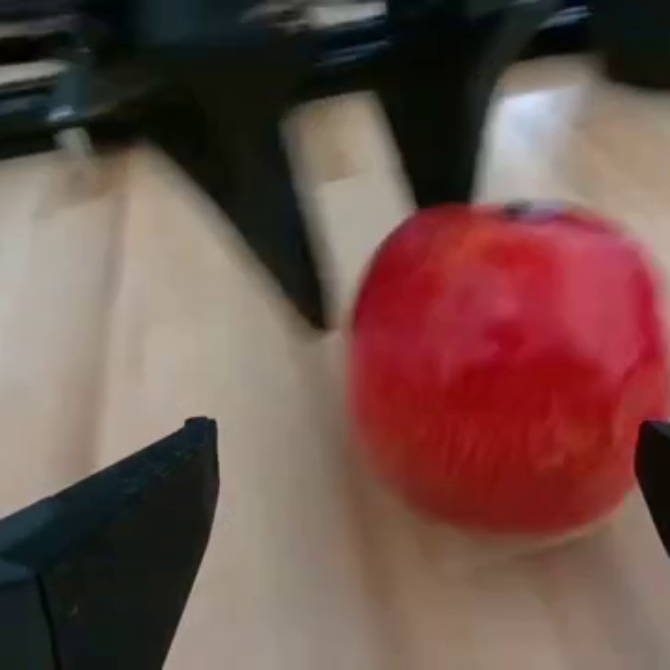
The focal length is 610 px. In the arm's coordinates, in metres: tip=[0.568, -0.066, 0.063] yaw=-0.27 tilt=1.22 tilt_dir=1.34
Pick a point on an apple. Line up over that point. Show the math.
Apple: pixel (507, 363)
Where the gripper would land: (442, 504)
Error right in the picture ≈ 0.014 m
Error up in the picture ≈ 0.015 m
Picture right, in the arm's axes = (cos(yaw), sin(yaw)) = (cos(-0.27), sin(-0.27)) = (0.964, -0.267)
Picture up, in the arm's axes = (-sin(yaw), cos(yaw)) = (0.267, 0.964)
Move = error right · picture right + error up · picture up = 0.014 · (0.964, -0.267) + 0.015 · (0.267, 0.964) = (0.018, 0.011) m
Goal = tip + move = (0.568, -0.066) + (0.018, 0.011) = (0.586, -0.055) m
Distance to move = √(0.018² + 0.011²) = 0.021 m
Lined up before the move (within 0.02 m)? 0.021 ≥ 0.02, so no
